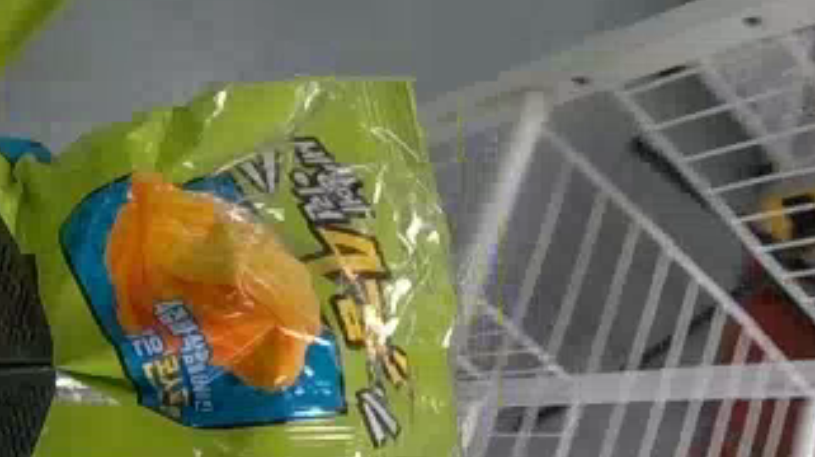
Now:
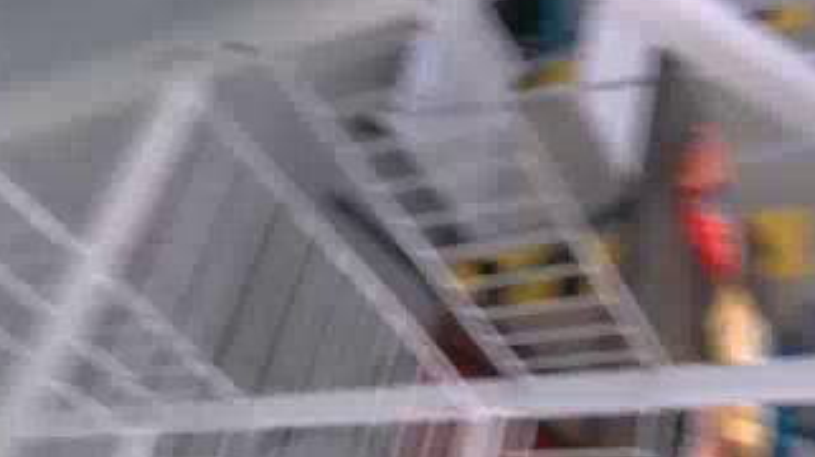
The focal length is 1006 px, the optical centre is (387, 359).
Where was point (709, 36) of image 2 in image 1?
out of view
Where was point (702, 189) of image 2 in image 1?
out of view
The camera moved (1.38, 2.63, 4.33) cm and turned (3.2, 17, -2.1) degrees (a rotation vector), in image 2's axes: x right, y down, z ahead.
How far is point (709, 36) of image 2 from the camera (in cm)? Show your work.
Match in image 1: out of view, so can't triangulate
Depth ≈ 31.0 cm
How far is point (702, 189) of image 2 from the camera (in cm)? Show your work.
Match in image 1: out of view, so can't triangulate
Depth ≈ 145.6 cm
